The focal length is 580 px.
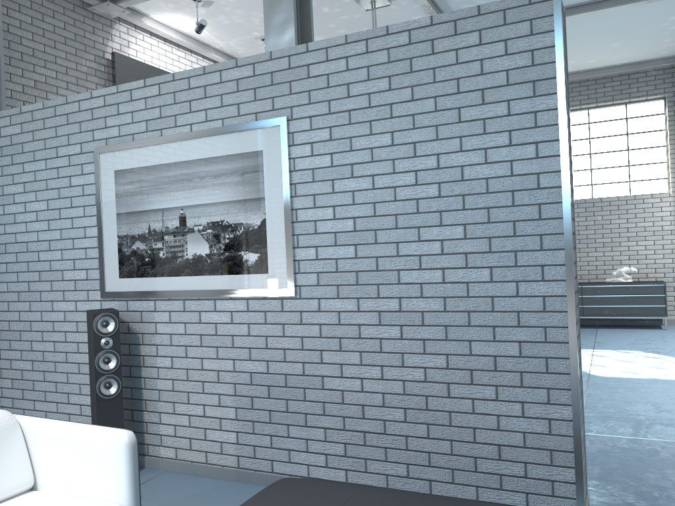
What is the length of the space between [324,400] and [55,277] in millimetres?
2204

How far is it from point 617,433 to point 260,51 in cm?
603

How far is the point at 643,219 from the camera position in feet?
29.6

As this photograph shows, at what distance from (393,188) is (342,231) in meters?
0.36

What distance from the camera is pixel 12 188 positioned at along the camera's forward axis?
4.29 m

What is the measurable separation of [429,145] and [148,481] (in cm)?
259

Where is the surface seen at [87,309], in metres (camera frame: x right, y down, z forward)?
(-1.71, 0.39, 3.99)

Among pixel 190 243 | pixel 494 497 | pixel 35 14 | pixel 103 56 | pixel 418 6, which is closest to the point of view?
pixel 494 497

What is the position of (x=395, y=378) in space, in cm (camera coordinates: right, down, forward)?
(30, 66, 305)

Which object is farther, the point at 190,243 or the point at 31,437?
the point at 190,243

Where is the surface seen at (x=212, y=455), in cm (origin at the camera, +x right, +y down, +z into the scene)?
(-76, 124, 357)

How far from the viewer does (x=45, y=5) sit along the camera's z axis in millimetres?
5436

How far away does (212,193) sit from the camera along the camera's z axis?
3507 millimetres

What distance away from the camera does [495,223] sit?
9.24 feet

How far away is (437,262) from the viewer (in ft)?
9.66

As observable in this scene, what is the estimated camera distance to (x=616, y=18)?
23.1ft

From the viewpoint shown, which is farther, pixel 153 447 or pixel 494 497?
pixel 153 447

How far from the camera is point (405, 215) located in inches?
119

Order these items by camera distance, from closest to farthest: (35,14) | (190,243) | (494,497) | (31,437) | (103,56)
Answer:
(31,437) < (494,497) < (190,243) < (35,14) < (103,56)

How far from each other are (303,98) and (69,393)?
2631 mm

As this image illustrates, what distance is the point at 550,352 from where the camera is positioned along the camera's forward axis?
8.93 ft

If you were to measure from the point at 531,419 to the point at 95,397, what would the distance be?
2.48m

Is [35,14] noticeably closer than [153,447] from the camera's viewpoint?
No
